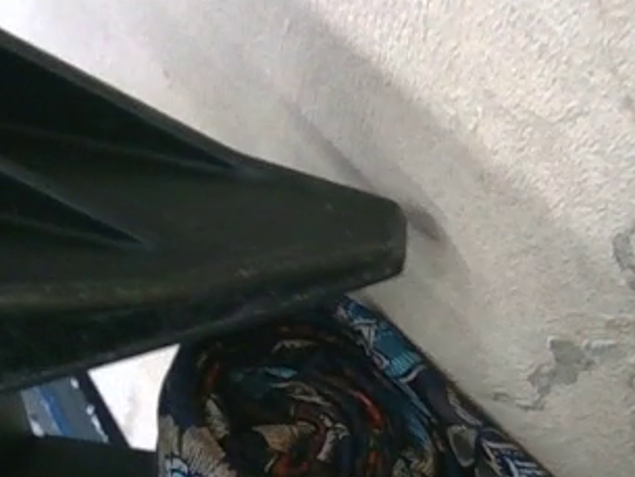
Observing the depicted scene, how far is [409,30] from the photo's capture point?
13.4cm

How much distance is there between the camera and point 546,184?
118 mm

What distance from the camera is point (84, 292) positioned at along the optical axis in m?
0.115

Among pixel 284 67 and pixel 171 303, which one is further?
pixel 284 67

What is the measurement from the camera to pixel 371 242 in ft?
0.436

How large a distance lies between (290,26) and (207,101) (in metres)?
0.046

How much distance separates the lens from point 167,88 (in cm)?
22.1

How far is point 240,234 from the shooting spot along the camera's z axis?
0.432 feet

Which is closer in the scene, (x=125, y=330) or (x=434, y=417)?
(x=125, y=330)

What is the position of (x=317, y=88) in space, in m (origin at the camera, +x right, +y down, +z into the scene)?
(0.000, -0.026, 0.161)

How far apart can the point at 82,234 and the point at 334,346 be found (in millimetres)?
47

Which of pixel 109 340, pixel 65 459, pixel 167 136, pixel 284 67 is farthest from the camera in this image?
pixel 65 459

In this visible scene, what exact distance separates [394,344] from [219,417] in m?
0.032

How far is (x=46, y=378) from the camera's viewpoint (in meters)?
0.115

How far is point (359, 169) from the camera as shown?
157 millimetres

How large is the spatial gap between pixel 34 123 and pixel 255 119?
5.2 centimetres

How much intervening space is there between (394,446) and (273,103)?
7.1cm

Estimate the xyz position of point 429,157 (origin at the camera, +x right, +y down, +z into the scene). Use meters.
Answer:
(0.017, -0.012, 0.138)

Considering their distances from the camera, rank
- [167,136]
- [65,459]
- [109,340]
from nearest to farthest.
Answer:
[109,340] → [167,136] → [65,459]

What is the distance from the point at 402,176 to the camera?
0.477 feet

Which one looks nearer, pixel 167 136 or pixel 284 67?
pixel 167 136

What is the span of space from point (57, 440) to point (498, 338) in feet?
0.363

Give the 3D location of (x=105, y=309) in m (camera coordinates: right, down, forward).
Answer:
(-0.027, 0.009, 0.115)
